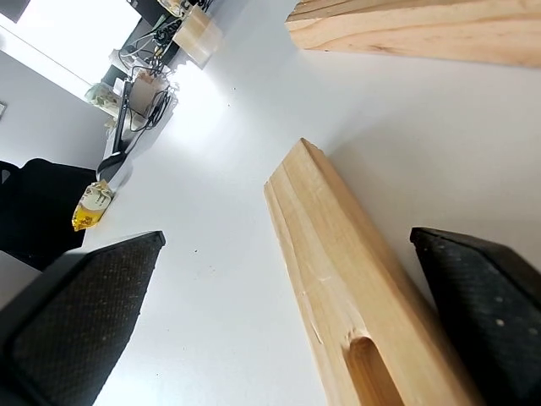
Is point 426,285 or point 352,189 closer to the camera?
point 426,285

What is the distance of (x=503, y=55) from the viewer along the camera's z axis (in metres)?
0.099

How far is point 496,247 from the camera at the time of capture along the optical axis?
0.206ft

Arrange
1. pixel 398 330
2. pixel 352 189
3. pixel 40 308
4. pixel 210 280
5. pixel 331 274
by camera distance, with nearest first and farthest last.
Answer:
pixel 40 308 → pixel 398 330 → pixel 331 274 → pixel 352 189 → pixel 210 280

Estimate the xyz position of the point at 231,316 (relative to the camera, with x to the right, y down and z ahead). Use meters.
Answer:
(-0.027, 0.054, 0.144)

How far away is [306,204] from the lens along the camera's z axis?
118 millimetres

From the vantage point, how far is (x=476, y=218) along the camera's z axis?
0.282 ft

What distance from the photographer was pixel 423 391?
6.3cm

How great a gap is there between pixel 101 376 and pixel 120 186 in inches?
23.24

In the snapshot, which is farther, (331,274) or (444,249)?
(331,274)

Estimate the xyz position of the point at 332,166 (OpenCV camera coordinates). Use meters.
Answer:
(0.030, -0.030, 0.142)

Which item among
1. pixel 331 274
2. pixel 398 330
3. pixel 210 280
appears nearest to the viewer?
pixel 398 330

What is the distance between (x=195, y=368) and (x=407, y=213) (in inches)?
5.45

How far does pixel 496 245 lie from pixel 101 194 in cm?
60.2

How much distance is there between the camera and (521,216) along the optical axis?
7.9 centimetres

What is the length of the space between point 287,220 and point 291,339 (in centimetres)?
5.3

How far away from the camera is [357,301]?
82mm

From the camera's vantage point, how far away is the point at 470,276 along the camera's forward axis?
64 mm

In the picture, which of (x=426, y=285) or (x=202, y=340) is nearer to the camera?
(x=426, y=285)

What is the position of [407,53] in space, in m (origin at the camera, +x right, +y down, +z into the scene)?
(0.070, -0.090, 0.140)

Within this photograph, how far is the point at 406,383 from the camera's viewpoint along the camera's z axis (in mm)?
65

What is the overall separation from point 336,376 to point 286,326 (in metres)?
0.042
